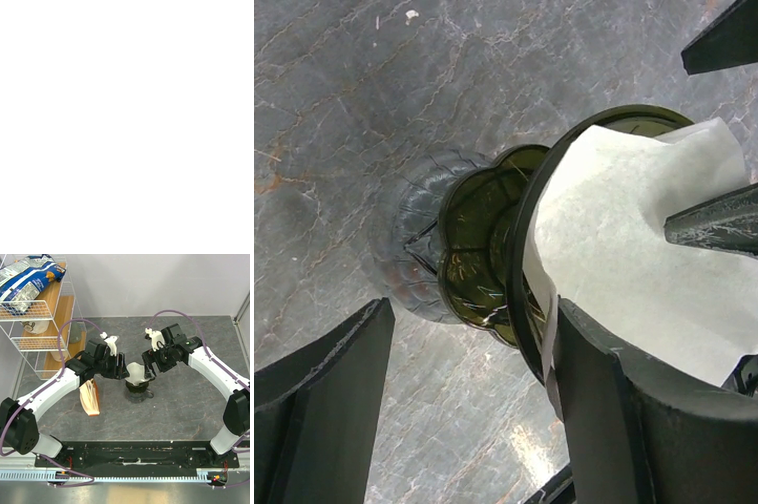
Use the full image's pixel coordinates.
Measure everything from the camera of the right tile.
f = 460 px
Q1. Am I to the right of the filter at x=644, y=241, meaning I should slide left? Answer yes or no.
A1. no

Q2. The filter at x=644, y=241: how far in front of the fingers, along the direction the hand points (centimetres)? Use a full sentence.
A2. Projected onto the approach axis, the distance from the fingertips to the filter at x=644, y=241 comes to 3.0 centimeters.

